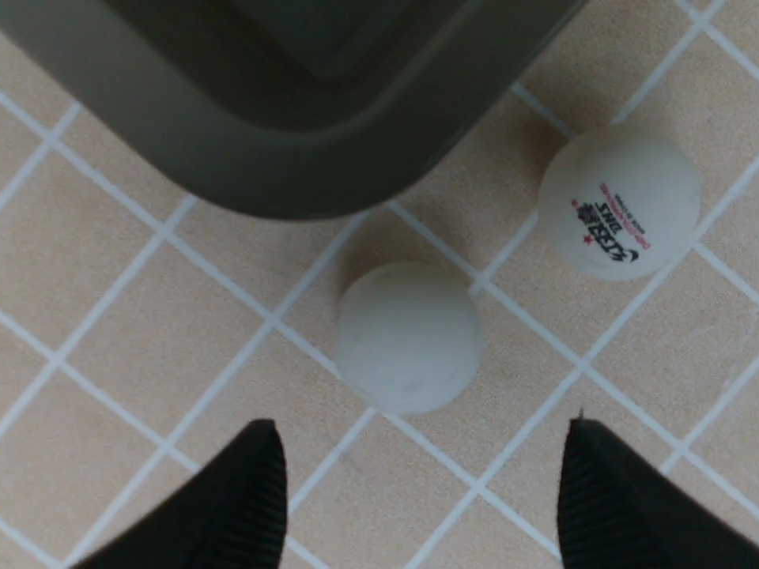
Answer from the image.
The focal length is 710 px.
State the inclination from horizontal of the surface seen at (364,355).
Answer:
about 26°
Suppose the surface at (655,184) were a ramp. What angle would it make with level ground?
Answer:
about 15°
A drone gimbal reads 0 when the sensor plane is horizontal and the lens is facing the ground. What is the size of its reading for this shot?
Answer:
about 4°
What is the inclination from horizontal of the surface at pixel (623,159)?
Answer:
about 31°
